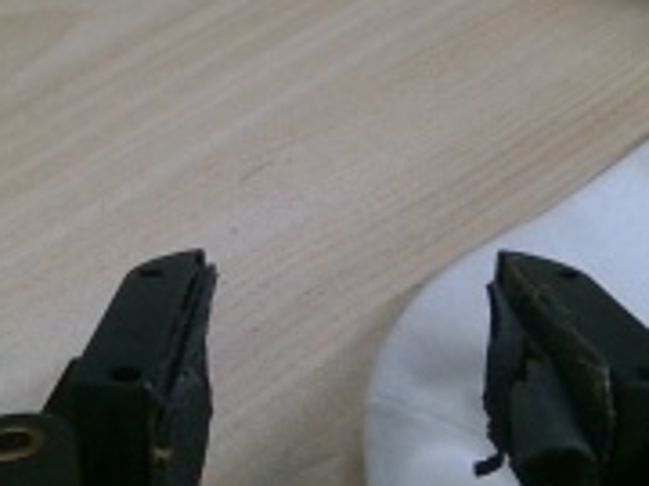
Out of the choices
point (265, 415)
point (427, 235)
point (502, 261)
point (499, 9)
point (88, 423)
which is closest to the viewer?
point (88, 423)

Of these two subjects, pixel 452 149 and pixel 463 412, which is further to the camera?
pixel 452 149

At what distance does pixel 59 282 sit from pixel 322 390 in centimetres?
5.1

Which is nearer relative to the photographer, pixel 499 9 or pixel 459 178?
pixel 459 178

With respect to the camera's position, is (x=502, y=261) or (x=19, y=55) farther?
(x=19, y=55)

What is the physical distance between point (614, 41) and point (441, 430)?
11.6cm

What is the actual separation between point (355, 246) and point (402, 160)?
2.5 centimetres

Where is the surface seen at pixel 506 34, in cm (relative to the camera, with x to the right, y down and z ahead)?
(4.3, -5.0, 19.3)

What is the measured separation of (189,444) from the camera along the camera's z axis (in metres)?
0.081

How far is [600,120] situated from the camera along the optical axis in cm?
18.1

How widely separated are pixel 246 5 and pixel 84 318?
0.089m

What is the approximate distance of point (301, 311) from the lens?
0.143 metres

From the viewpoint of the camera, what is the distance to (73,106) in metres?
0.162

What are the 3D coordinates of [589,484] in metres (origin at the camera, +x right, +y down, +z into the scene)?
(0.025, 0.023, 0.076)

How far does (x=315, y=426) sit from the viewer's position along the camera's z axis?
0.430 feet

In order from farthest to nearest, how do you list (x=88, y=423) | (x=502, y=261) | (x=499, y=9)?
(x=499, y=9) > (x=502, y=261) > (x=88, y=423)

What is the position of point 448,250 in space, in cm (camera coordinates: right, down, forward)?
(2.4, 0.2, 15.5)

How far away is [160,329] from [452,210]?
92 millimetres

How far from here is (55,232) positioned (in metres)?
0.145

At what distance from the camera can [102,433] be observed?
70 millimetres

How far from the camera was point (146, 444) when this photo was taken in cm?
7.0

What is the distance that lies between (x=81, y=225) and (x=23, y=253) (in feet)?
0.039

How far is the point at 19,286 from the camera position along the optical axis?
0.138 m
